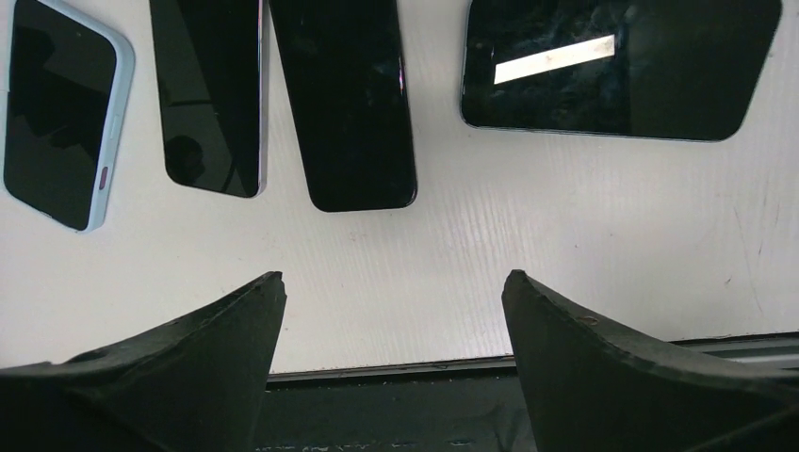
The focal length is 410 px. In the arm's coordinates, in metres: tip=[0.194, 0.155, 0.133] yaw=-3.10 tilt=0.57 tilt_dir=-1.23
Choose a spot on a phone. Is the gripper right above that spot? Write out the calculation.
Phone: at (339, 40)
Spot straight below the gripper: (434, 195)
Error right in the image ~ -0.055 m
Error up in the image ~ 0.092 m
Image right, in the arm's axes = (cos(yaw), sin(yaw)) = (cos(-3.10), sin(-3.10)) = (-0.999, -0.042)
Image up, in the arm's axes = (-sin(yaw), cos(yaw)) = (0.042, -0.999)
Move = error right * image right + error up * image up = -0.055 * (-0.999, -0.042) + 0.092 * (0.042, -0.999) = (0.059, -0.090) m
Goal = tip + move = (0.194, 0.155) + (0.059, -0.090) = (0.253, 0.065) m
Distance to move = sqrt(0.059**2 + (-0.090)**2) = 0.108 m
Lined up (within 0.02 m)? 0.108 >= 0.02, so no
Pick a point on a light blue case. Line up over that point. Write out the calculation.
Light blue case: at (125, 58)
Spot straight below the gripper: (434, 195)
Error right in the image ~ -0.199 m
Error up in the image ~ 0.085 m
Image right, in the arm's axes = (cos(yaw), sin(yaw)) = (cos(-3.10), sin(-3.10)) = (-0.999, -0.042)
Image up, in the arm's axes = (-sin(yaw), cos(yaw)) = (0.042, -0.999)
Move = error right * image right + error up * image up = -0.199 * (-0.999, -0.042) + 0.085 * (0.042, -0.999) = (0.202, -0.077) m
Goal = tip + move = (0.194, 0.155) + (0.202, -0.077) = (0.396, 0.078) m
Distance to move = sqrt(0.202**2 + (-0.077)**2) = 0.216 m
Lined up to begin with (within 0.02 m)? 0.216 >= 0.02, so no
